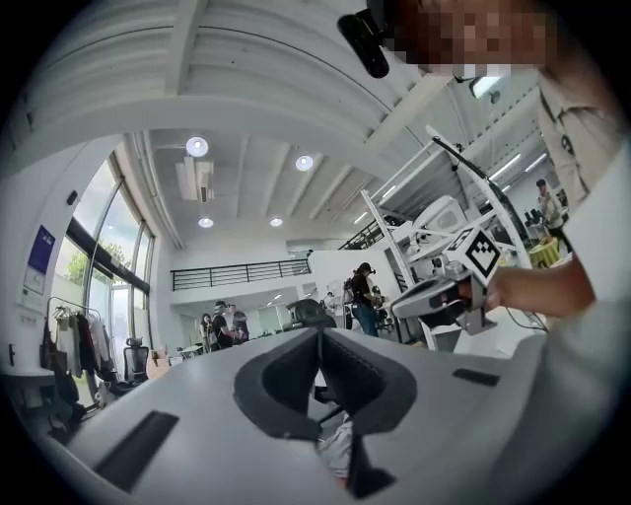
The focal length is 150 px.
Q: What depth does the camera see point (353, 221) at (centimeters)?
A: ~970.2 cm.
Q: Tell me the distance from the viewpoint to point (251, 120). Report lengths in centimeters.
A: ~81.1 cm.
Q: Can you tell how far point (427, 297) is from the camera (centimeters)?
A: ~17.7 cm.
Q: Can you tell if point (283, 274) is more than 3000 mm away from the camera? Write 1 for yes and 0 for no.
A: 1
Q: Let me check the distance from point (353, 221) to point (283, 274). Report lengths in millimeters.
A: ~5932 mm.
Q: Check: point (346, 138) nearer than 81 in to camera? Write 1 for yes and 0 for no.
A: 1
